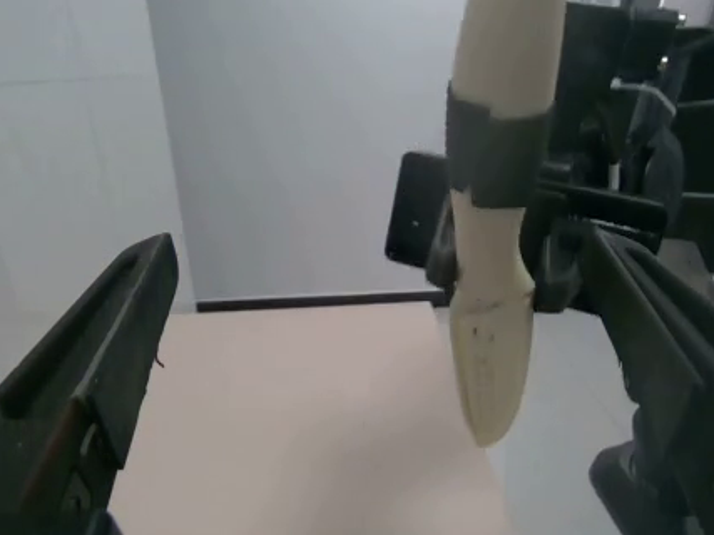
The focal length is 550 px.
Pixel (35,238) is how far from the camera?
Looks like 765 mm.

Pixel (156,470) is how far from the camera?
Looks like 548 mm.

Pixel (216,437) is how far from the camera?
Looks like 604 mm.

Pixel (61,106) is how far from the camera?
Looks like 825 mm.

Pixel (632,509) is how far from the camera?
Looks like 444 mm.

